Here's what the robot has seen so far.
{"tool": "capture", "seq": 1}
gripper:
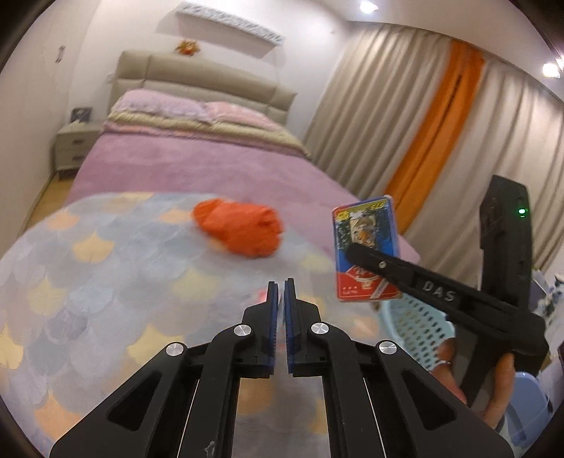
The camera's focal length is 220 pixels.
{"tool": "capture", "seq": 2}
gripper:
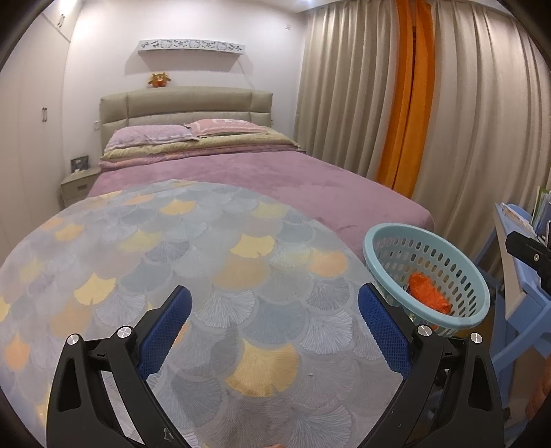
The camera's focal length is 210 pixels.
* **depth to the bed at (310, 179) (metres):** 1.15
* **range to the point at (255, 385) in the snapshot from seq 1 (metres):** 0.17
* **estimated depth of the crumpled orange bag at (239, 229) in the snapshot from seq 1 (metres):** 0.28
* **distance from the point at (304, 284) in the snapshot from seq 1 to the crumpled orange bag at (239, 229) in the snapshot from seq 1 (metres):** 0.12
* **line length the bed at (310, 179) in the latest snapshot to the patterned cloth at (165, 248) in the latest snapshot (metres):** 1.03
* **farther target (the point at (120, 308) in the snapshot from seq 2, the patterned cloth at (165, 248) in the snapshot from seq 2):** patterned cloth at (165, 248) in the snapshot from seq 2
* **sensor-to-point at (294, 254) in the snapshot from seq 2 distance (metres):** 0.25
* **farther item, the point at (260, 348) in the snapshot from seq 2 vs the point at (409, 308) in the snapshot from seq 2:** point at (409, 308) in the snapshot from seq 2
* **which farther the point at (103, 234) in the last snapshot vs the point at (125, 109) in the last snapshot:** point at (125, 109) in the last snapshot
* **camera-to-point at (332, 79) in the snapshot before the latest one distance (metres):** 2.18
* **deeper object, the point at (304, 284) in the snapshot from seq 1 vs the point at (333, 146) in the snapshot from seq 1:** point at (333, 146) in the snapshot from seq 1
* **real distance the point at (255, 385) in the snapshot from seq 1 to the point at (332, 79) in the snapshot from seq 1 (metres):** 2.98
